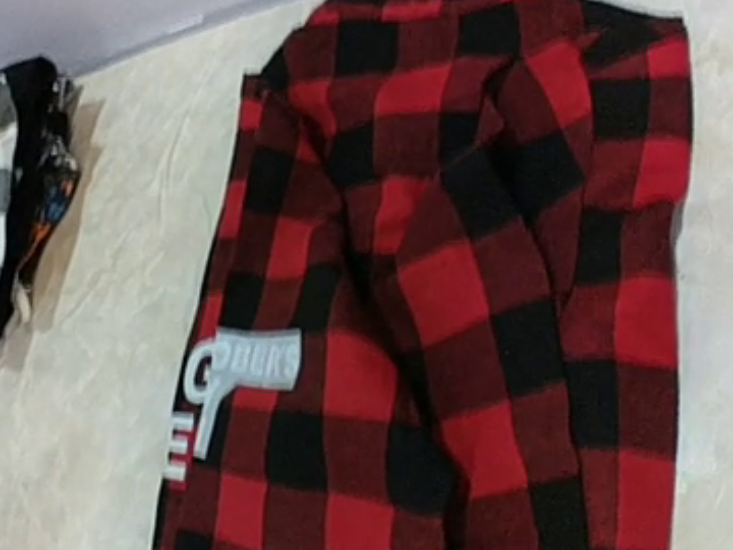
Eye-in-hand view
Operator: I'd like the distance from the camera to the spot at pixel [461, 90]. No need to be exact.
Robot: roughly 14 inches
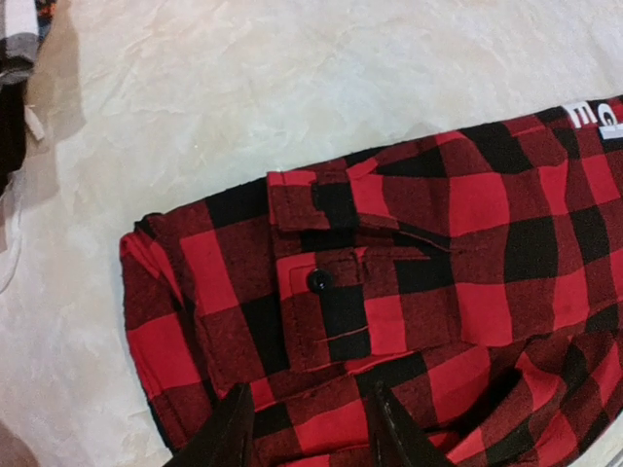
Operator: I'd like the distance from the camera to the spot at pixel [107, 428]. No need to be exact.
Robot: roughly 6 inches
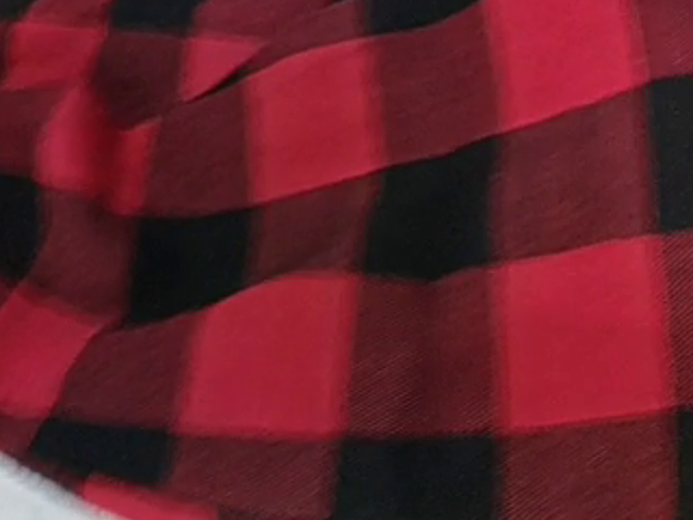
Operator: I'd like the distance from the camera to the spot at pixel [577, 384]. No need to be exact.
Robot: roughly 6 inches
